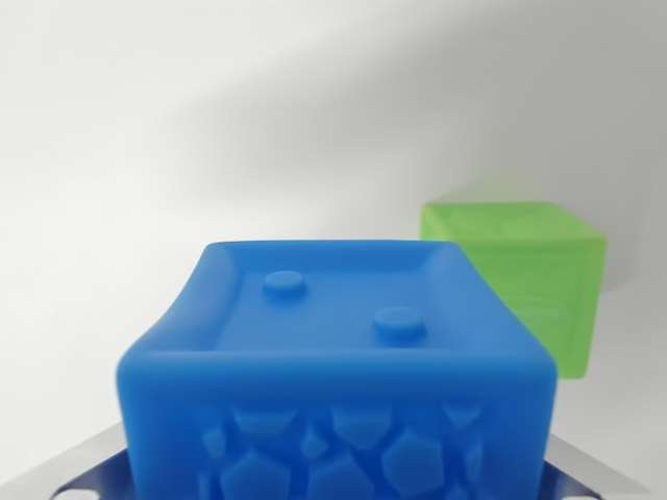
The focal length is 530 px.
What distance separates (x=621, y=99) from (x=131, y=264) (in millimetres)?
214

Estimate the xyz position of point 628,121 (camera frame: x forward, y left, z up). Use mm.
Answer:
(212, -115, 52)

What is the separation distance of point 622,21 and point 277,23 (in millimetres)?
131

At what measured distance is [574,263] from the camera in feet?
0.572

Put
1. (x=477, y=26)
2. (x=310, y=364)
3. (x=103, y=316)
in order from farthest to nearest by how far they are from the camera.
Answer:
1. (x=103, y=316)
2. (x=477, y=26)
3. (x=310, y=364)

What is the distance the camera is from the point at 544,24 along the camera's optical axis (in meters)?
0.203

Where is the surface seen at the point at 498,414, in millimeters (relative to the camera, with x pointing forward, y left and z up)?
(70, -21, -22)

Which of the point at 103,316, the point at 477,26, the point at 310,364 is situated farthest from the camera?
the point at 103,316

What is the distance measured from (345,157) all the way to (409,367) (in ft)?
0.523

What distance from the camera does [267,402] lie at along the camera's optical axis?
0.068 meters

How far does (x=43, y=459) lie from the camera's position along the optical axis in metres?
0.265

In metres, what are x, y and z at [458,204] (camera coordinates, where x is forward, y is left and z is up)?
(0.222, -0.049, 0.020)

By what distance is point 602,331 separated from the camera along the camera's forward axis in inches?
9.48

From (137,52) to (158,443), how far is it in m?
0.180

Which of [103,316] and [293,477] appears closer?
[293,477]

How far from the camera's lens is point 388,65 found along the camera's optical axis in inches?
8.15

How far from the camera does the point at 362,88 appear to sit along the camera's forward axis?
210 mm

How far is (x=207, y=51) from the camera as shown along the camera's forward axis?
20.7cm

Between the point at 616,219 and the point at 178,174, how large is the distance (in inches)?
7.29

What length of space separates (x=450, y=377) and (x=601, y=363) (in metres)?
0.210

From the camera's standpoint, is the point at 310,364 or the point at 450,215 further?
the point at 450,215

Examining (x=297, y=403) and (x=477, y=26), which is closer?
(x=297, y=403)

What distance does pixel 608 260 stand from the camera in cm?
23.0
